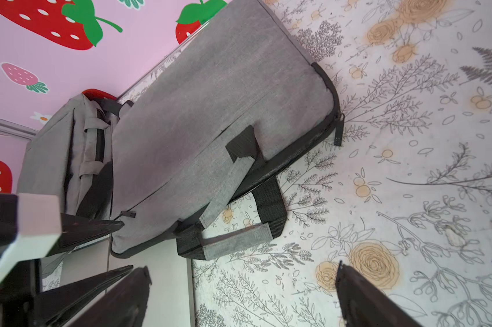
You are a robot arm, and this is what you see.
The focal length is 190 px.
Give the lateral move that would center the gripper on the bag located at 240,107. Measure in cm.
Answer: Left 0.4 cm.
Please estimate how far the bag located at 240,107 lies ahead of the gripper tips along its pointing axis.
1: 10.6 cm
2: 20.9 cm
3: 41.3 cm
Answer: 2
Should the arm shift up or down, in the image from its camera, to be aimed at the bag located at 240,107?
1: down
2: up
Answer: 2
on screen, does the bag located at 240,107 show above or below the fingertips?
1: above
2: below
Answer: 1
